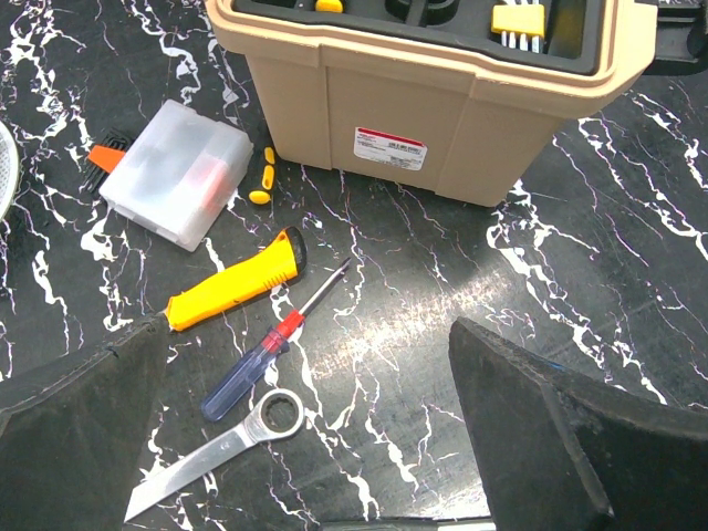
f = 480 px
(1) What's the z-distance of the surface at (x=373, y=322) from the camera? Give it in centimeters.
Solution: Approximately 38.4 cm.
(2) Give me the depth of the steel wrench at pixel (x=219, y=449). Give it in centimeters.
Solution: It's 34.1 cm away.
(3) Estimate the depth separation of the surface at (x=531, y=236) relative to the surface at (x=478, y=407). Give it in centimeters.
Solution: 28.7 cm farther.
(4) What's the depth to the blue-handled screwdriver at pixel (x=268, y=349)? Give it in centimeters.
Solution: Around 36.0 cm.
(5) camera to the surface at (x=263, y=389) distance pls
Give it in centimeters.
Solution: Somewhere near 36.3 cm.
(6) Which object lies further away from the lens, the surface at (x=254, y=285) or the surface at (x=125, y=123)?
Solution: The surface at (x=125, y=123) sits farther back.
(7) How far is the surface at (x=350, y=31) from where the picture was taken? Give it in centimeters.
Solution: Depth: 26.2 cm.
